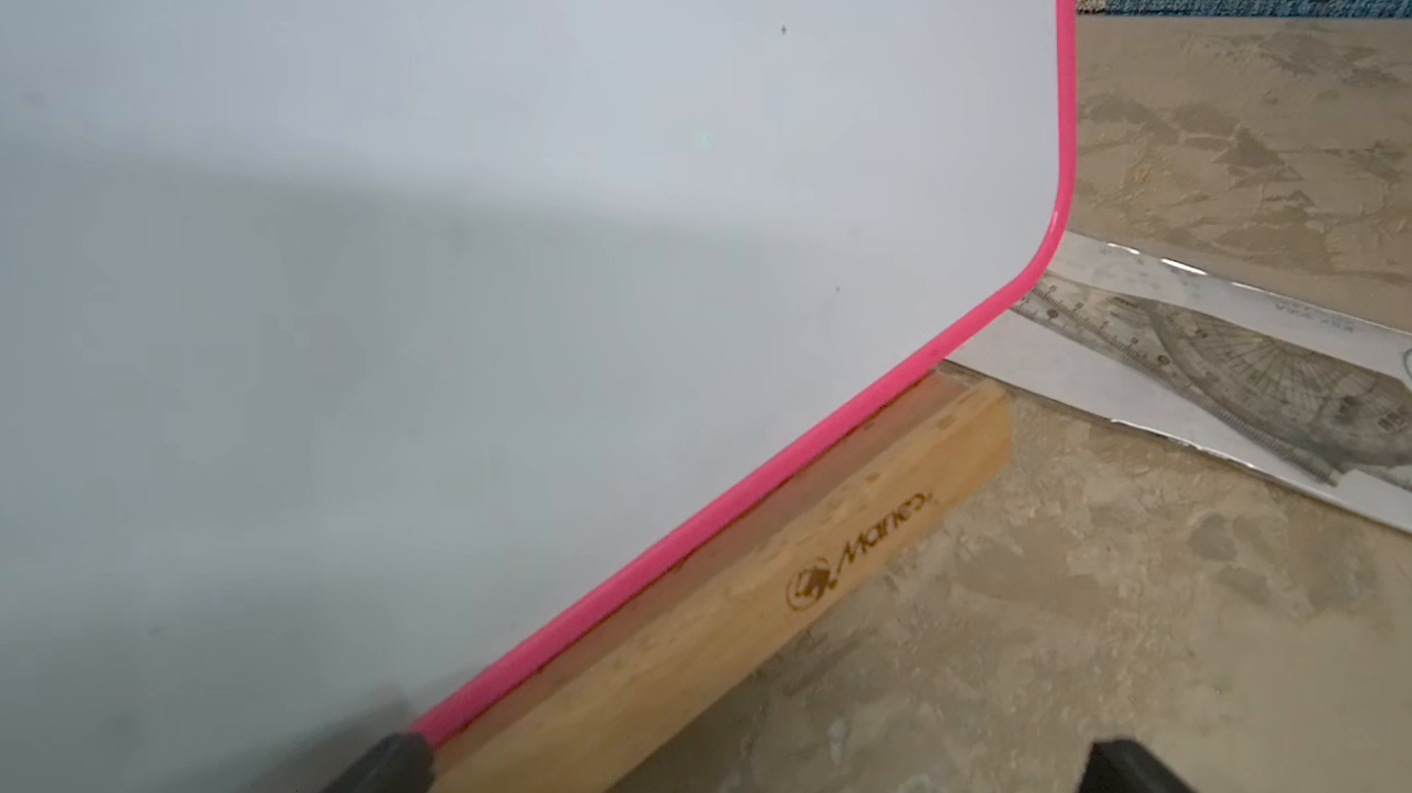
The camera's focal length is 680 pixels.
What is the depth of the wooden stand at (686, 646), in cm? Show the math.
Physical size ≈ 2.1 cm
Edge pixels: (643, 591), (724, 693)
Size in the image = √((724 − 643)² + (693 − 591)²) = 130 px
Distance from the camera = focal length × physical size / size in the image = 680 × 2.1 / 130 = 11.0 cm
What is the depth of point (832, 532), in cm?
12.2
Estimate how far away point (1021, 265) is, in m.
0.17
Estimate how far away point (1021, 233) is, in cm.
16.2
